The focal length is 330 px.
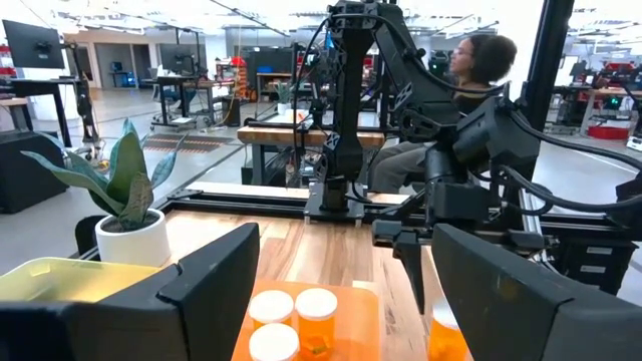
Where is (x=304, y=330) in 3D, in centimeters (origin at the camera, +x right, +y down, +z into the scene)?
(-2.0, 16.2, 35.6)

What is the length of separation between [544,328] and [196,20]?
551.5 cm

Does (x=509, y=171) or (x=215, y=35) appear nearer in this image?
(x=509, y=171)

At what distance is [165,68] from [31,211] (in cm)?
303.1

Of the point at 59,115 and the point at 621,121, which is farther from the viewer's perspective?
the point at 621,121

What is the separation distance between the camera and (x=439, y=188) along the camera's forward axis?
358mm

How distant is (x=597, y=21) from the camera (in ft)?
14.299

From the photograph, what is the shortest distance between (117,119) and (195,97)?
1.199 metres

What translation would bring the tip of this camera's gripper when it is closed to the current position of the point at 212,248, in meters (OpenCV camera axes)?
(-0.039, -0.002, -0.026)

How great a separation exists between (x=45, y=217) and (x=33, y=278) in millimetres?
2716

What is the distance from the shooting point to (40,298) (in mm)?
437

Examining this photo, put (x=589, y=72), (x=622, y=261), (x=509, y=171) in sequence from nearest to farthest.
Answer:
(x=509, y=171) → (x=622, y=261) → (x=589, y=72)

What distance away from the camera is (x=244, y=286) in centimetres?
9.0

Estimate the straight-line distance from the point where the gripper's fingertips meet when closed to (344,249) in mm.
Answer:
513

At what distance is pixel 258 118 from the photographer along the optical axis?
6.740ft

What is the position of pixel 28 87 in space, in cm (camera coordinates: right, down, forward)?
(-297.1, -96.4, 324.4)

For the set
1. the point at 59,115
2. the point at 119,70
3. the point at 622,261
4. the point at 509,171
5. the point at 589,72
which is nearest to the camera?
the point at 509,171

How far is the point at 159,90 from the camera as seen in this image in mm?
4944

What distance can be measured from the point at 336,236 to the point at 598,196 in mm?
3387

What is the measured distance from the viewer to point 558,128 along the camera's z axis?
495.5 centimetres

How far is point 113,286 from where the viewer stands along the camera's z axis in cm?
43.2

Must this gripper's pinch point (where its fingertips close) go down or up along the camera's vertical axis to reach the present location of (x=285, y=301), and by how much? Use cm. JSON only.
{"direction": "down", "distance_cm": 11.2}

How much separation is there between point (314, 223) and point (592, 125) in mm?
5801

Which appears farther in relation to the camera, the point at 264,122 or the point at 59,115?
the point at 59,115

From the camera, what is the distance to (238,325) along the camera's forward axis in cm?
8.7

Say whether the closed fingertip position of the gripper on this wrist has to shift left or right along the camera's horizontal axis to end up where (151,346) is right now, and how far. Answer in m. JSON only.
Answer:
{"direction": "left", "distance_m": 0.037}

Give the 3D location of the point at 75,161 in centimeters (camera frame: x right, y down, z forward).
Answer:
(-34.0, -2.9, 44.2)
